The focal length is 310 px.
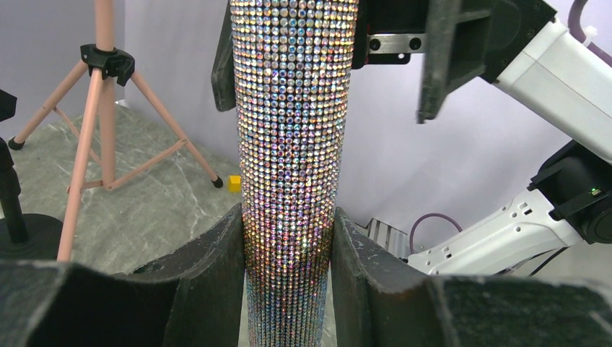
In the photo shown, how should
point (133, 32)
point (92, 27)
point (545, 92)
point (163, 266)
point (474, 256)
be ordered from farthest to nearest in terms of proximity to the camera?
point (133, 32), point (92, 27), point (474, 256), point (545, 92), point (163, 266)

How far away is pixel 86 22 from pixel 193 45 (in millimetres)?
204

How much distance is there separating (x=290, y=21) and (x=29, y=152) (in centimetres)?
69.8

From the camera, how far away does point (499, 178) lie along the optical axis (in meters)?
0.616

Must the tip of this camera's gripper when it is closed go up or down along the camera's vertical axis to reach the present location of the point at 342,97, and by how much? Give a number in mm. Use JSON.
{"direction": "up", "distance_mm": 43}

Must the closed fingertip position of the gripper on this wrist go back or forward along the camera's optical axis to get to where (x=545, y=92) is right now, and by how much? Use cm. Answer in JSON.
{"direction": "forward", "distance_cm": 9.5}

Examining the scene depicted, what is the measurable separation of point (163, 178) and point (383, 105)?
1.532 ft

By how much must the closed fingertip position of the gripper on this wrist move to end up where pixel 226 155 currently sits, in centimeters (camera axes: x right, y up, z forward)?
(-19.2, 6.9, 64.0)

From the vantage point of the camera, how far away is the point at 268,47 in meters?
0.086

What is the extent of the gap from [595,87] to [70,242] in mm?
565

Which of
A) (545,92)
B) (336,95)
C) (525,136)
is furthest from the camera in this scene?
(525,136)

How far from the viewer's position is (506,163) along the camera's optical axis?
0.597 metres

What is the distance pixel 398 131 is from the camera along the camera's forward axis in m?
0.631

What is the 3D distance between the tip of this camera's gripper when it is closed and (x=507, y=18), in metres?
0.186

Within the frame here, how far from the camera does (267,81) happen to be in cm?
9.0

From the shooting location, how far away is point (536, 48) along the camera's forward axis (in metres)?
0.221

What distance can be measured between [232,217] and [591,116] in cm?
30.7

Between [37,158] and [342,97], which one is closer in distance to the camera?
[342,97]

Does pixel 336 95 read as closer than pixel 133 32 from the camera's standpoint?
Yes

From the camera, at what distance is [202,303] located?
0.224 ft

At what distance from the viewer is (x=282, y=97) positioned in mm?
91

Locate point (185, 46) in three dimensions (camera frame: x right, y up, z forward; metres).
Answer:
(-0.263, 0.283, 0.682)

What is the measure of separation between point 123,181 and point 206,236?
1.673ft

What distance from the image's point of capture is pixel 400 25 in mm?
160

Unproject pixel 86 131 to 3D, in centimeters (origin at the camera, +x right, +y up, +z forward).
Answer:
(-27.0, 5.4, 38.1)

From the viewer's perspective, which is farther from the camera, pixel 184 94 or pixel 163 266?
pixel 184 94

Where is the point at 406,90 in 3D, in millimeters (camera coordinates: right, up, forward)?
(192, 160, 587)
